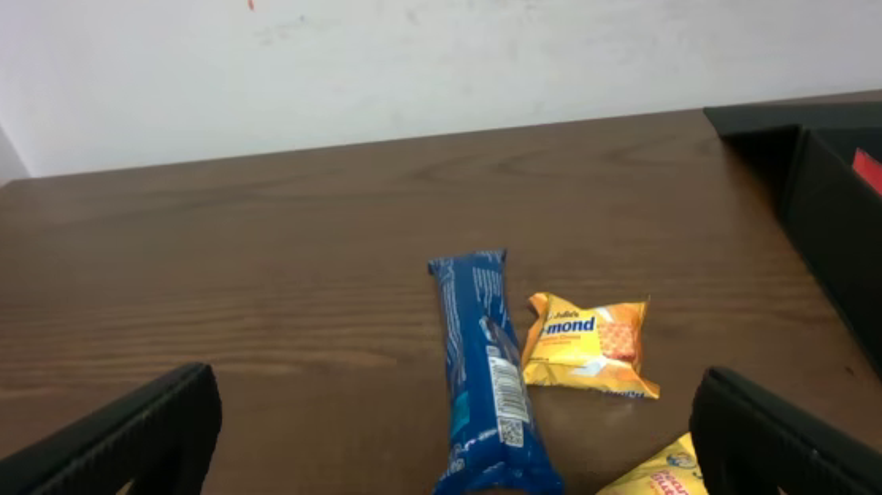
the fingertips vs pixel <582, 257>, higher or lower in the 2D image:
Lower.
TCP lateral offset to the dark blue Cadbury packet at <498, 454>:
0.021 m right.
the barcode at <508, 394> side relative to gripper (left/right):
Right.
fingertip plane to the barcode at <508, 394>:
0.108 m.
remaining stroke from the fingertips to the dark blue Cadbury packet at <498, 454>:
0.083 m.
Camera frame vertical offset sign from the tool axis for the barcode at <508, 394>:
Down.
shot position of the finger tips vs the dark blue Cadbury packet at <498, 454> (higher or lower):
Higher.
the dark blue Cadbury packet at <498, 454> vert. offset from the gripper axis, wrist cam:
0.121 m down.
